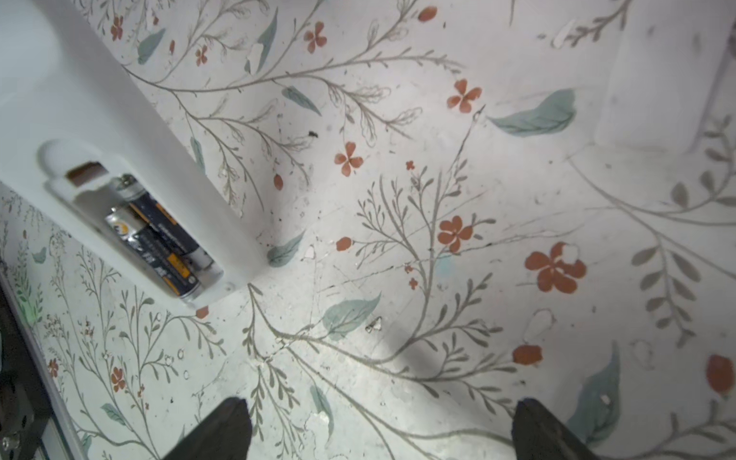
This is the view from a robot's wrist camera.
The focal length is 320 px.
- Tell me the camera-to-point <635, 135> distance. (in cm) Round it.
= 10
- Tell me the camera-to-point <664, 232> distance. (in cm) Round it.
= 9
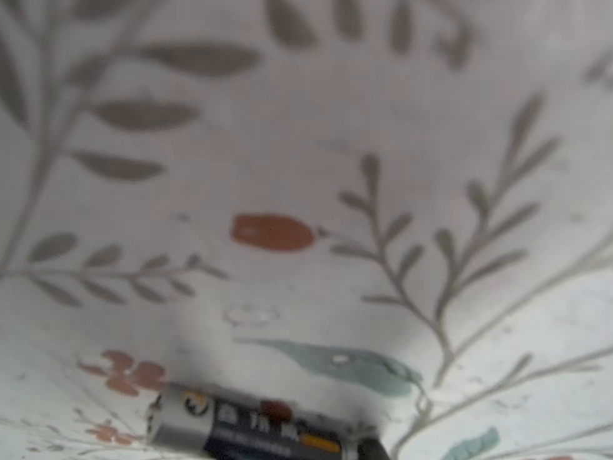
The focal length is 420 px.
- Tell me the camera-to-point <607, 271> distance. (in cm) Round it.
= 5
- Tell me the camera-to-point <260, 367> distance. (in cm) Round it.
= 7
